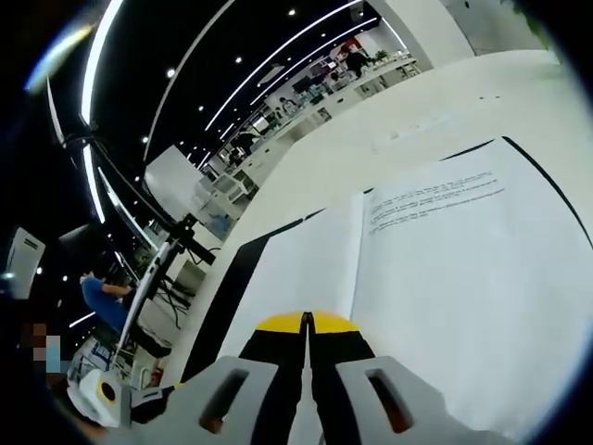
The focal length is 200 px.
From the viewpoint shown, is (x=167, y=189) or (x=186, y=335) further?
(x=167, y=189)

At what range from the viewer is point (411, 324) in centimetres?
9.3

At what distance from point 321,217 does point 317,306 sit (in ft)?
0.426

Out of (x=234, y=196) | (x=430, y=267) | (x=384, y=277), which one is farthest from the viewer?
(x=234, y=196)

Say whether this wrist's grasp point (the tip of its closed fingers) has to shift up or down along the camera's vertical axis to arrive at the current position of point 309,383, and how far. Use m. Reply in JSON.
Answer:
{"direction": "down", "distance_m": 0.049}

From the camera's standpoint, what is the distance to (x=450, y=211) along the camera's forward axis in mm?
121

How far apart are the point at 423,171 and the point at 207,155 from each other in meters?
5.993

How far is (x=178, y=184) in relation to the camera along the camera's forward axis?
3.575 metres

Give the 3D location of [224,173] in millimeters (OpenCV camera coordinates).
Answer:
(-1274, -851, 2874)

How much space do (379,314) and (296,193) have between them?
0.323m

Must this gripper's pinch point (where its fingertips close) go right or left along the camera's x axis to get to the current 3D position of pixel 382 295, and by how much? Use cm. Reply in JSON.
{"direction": "right", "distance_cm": 5.0}

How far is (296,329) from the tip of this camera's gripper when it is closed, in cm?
4.4

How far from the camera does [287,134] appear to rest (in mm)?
2535

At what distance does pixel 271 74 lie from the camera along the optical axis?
4703 mm

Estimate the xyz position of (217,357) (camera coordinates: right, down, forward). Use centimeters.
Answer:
(-11.4, 17.1, 19.6)

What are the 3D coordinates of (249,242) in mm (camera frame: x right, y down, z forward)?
(-112, 32, 389)

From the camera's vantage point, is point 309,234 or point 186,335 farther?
point 186,335

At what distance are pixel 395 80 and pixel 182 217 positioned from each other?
5.783 metres

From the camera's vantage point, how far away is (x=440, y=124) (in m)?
0.218

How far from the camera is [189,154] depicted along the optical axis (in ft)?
15.263

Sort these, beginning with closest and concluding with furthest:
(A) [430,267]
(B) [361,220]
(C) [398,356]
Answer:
(C) [398,356] → (A) [430,267] → (B) [361,220]

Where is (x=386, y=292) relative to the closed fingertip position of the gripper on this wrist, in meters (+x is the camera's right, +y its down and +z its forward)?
(0.053, -0.017, -0.005)

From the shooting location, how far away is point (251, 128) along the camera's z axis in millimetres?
5147

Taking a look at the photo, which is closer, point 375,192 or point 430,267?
point 430,267

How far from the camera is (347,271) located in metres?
0.160

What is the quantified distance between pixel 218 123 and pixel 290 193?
584.7 centimetres

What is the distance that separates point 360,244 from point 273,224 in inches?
8.86
